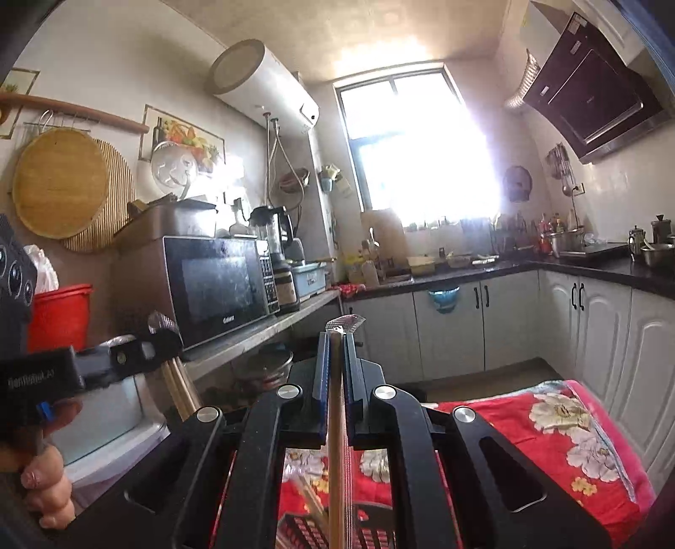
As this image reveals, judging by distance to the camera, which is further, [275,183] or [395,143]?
[395,143]

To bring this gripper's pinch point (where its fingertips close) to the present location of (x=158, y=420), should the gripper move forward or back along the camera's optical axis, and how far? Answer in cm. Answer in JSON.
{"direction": "forward", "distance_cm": 24.8}

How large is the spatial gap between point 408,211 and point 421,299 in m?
0.883

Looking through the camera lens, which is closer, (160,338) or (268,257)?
(160,338)

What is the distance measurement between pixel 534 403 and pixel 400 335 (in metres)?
1.128

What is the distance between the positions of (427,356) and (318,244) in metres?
1.055

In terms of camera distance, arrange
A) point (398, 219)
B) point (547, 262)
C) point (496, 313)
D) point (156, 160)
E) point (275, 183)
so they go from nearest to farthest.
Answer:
point (156, 160) → point (547, 262) → point (496, 313) → point (275, 183) → point (398, 219)

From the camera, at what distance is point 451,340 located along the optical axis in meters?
1.391

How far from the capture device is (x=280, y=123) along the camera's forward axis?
4.900 feet

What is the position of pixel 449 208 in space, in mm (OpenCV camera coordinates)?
(908, -550, 1882)

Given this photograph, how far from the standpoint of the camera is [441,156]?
187.0cm

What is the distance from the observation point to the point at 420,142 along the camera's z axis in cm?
192.0

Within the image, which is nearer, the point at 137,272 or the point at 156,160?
the point at 137,272

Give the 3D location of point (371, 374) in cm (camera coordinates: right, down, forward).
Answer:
(1.4, 3.6, 9.2)

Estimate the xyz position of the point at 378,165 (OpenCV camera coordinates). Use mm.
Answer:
(370, -958, 2056)

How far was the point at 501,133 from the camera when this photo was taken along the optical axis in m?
1.603

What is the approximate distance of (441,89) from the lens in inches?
71.28

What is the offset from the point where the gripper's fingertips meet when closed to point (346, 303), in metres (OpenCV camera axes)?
(0.063, 0.118, 1.423)

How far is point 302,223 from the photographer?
1.833 metres

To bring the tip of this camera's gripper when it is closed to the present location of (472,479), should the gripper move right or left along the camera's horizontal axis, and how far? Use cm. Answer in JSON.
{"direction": "right", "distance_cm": 3.2}

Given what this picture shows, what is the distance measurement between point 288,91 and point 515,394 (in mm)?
1763

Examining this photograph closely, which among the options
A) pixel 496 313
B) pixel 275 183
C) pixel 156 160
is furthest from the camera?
pixel 275 183

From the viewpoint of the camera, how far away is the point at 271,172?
1631mm

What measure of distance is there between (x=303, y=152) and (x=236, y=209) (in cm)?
81.1

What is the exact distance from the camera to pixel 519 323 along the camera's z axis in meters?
1.257

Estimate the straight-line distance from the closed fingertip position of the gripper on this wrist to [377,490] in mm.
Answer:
341

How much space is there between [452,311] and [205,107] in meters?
1.813
